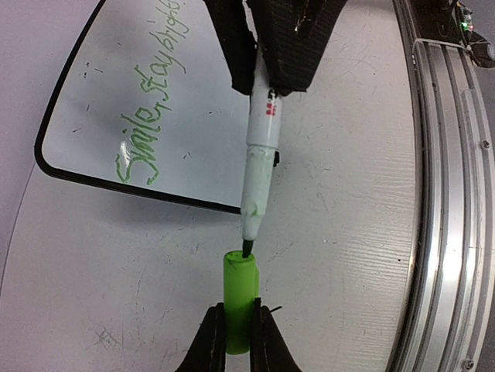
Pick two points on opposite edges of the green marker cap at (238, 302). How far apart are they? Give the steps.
Real span ≈ 1.0 cm
Edges: (223, 302), (253, 302)
Span in pixels = 253 - 223 = 30 px
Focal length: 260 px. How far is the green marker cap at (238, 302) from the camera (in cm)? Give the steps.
Depth = focal length × real span / span in pixels = 260 × 1.0 / 30 = 8.7 cm
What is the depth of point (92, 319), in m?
0.301
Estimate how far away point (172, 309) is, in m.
0.277
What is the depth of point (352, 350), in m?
0.209
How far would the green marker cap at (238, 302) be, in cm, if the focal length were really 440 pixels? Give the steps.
Depth = focal length × real span / span in pixels = 440 × 1.0 / 30 = 14.7 cm
